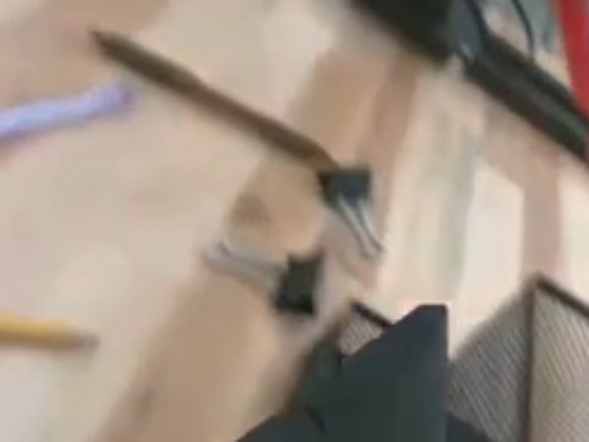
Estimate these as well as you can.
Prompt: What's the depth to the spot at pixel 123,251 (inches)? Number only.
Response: 13.8

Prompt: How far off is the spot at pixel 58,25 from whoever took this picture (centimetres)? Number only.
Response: 42.2

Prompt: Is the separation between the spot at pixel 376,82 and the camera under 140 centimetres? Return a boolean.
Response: true

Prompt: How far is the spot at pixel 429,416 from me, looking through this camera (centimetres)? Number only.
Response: 8.5

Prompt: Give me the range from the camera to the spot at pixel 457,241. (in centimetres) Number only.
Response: 47.9

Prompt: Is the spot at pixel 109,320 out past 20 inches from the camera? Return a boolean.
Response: false

